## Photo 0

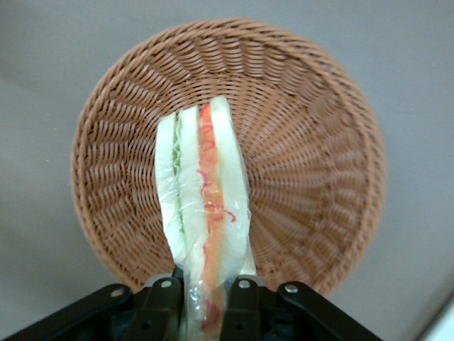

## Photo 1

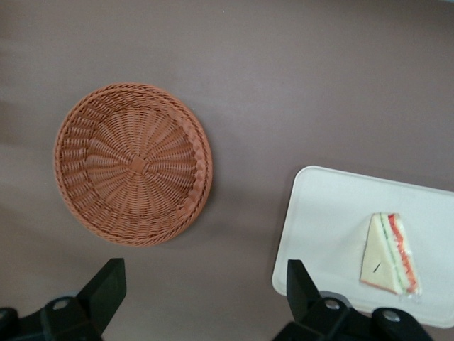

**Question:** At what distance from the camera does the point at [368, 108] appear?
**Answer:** About 50.3 cm.

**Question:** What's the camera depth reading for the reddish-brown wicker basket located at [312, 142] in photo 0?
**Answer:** Its depth is about 28.1 cm.

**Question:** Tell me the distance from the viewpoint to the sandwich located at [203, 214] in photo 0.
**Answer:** The depth is 13.7 cm.

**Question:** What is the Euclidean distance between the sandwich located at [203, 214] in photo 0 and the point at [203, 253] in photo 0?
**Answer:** Close to 1.9 cm.

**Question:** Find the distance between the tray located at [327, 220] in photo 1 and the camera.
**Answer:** I'd estimate 53.3 cm.

